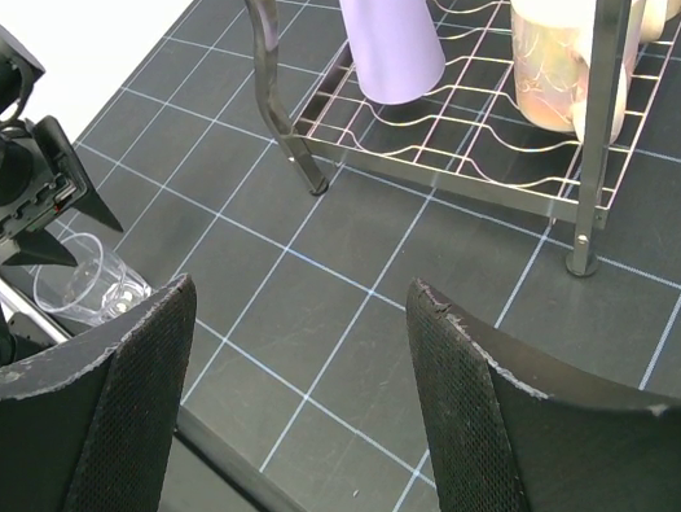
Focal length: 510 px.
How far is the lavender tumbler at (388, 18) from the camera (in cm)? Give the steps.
Physical size ≈ 6.9 cm
Endpoints: (347, 32), (426, 6)
Size in pixels = √((426 - 347)² + (32 - 6)²) = 83 px
Distance = focal length · physical size / size in pixels = 510 · 6.9 / 83 = 42.4 cm
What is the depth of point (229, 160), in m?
0.609
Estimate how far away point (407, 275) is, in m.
0.456
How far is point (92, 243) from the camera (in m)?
0.555
